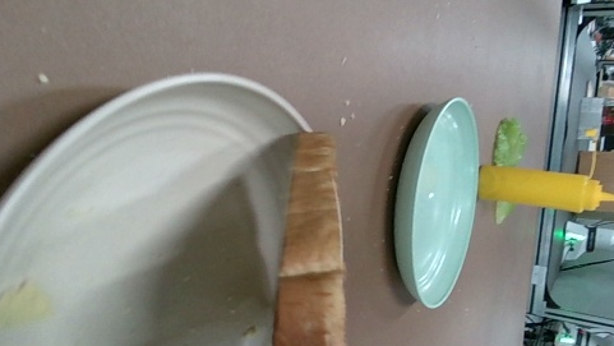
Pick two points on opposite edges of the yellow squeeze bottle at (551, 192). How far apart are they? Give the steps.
Actual span ≈ 4.4 cm
Opposite edges: (550, 207), (554, 172)
Span in pixels = √((554 − 550)² + (207 − 172)²) = 35 px
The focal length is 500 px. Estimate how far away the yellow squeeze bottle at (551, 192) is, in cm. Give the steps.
Distance = focal length × actual span ÷ span in pixels = 500 × 4.4 ÷ 35 = 62.9 cm
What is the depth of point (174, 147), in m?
0.196
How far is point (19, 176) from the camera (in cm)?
15.0
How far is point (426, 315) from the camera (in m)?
0.547
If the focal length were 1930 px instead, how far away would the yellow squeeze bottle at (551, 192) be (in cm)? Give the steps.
Distance = focal length × actual span ÷ span in pixels = 1930 × 4.4 ÷ 35 = 242.6 cm
